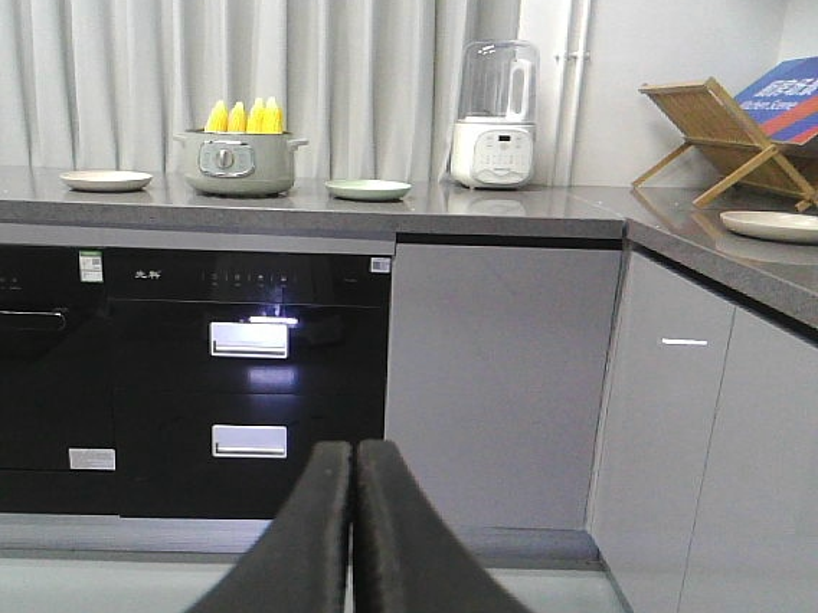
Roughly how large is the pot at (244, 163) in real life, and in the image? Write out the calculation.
Real span ≈ 24.1 cm
Opposite edges: (182, 161), (293, 165)
Apparent span = √((293 - 182)² + (165 - 161)²) = 111 px
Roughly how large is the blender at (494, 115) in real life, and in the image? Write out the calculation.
Real span ≈ 36.3 cm
Opposite edges: (490, 187), (499, 41)
Apparent span = √((499 - 490)² + (187 - 41)²) = 146 px
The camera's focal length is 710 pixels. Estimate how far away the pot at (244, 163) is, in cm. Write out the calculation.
Depth = focal length × real span / apparent span = 710 × 24.1 / 111 = 154.2 cm
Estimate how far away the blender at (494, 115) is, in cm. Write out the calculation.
Depth = focal length × real span / apparent span = 710 × 36.3 / 146 = 176.5 cm
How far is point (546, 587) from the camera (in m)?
1.587
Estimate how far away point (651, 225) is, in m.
1.352
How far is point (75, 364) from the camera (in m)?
1.525
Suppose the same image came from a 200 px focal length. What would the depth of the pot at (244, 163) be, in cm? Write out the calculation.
Depth = focal length × real span / apparent span = 200 × 24.1 / 111 = 43.4 cm
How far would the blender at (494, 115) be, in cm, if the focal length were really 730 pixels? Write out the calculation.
Depth = focal length × real span / apparent span = 730 × 36.3 / 146 = 181.5 cm
